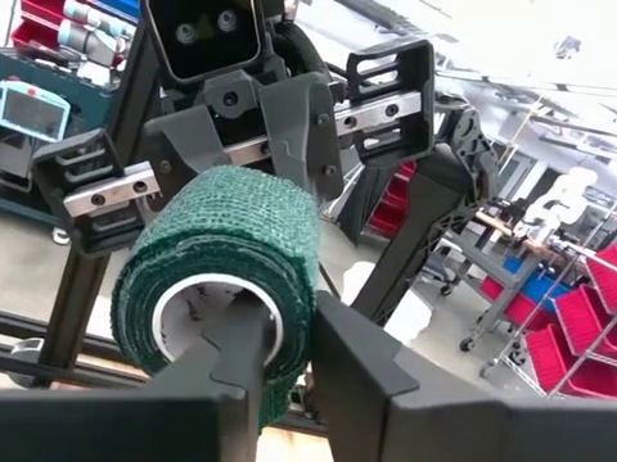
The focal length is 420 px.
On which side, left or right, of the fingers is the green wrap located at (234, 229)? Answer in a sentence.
To line up with the green wrap located at (234, 229), the gripper must shift left.
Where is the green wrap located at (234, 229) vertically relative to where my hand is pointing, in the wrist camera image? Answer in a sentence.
The up/down move of the end effector in its own frame that lines it up with the green wrap located at (234, 229) is 2.6 cm up.
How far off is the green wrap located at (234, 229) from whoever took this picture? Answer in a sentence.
The z-distance from the camera to the green wrap located at (234, 229) is 8.6 cm.
